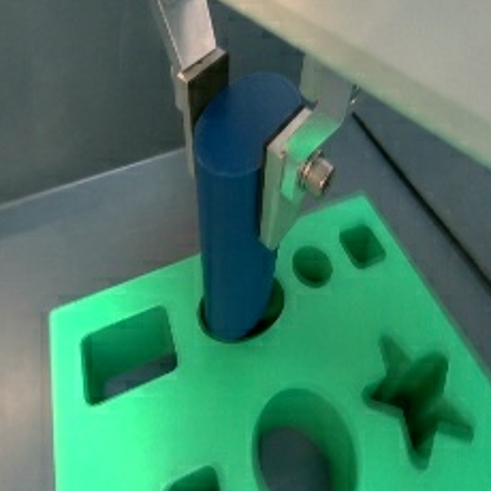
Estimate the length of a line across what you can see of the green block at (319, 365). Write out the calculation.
Actual size: about 24.4 cm
Edges: (52, 365), (481, 365)
Size in the image = 481 - 52 = 429 px
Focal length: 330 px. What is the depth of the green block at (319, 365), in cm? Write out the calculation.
Depth = focal length * actual size / size in the image = 330 * 24.4 / 429 = 18.8 cm
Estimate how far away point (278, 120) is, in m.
0.127
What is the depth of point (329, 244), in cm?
22.9
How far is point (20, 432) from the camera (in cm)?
21.8
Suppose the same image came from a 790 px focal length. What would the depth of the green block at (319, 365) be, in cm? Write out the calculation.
Depth = focal length * actual size / size in the image = 790 * 24.4 / 429 = 44.9 cm
